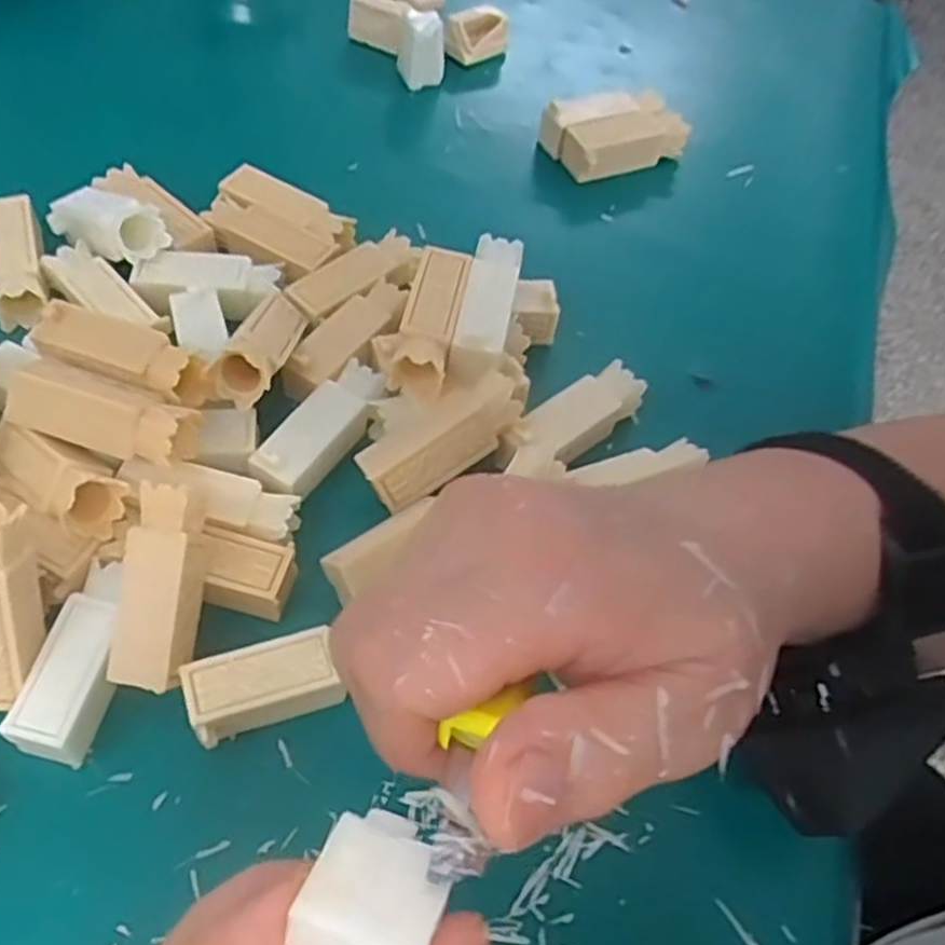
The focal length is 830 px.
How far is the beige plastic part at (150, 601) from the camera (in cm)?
26.1
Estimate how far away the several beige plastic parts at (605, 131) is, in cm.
42.7
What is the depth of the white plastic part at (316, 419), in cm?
31.3
